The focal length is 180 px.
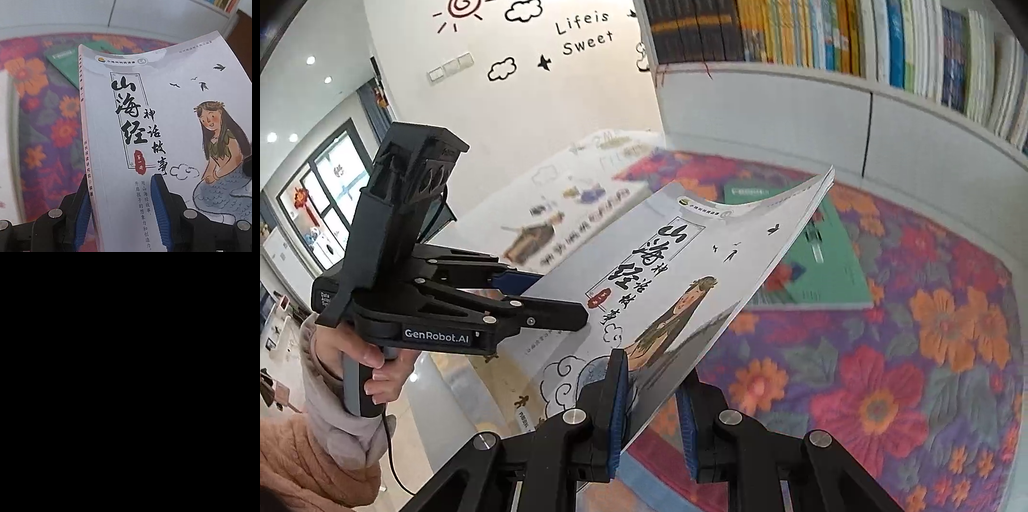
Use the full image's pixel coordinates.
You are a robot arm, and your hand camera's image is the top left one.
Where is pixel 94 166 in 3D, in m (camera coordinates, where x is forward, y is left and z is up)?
(0.117, 0.020, -0.026)

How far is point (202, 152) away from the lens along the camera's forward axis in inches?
5.70

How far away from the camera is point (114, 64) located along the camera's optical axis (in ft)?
0.560

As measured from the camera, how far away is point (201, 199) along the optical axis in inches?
4.95

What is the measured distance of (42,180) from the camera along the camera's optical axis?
7.88 inches

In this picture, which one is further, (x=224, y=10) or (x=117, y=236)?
(x=224, y=10)

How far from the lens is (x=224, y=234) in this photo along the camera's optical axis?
6.0 cm

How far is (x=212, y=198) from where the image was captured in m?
0.125

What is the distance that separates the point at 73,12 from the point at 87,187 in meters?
0.533

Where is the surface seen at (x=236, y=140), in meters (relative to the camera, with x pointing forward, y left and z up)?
(0.145, -0.101, -0.013)

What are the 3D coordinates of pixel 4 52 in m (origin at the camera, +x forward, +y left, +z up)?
(0.317, 0.268, 0.167)

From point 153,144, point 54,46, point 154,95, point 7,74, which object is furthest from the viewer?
point 54,46

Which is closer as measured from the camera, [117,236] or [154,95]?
[117,236]

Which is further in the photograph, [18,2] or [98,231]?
[18,2]

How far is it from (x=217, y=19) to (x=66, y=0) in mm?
568

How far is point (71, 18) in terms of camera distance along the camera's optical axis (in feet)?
1.542

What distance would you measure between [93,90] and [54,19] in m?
0.464

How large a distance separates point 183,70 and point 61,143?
18.0 centimetres

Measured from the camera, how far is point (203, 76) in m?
0.183

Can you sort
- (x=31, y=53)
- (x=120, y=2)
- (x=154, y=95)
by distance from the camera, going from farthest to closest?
(x=120, y=2)
(x=31, y=53)
(x=154, y=95)

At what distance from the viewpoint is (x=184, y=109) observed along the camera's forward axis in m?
0.163

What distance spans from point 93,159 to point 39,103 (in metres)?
0.196

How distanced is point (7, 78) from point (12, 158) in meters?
0.118
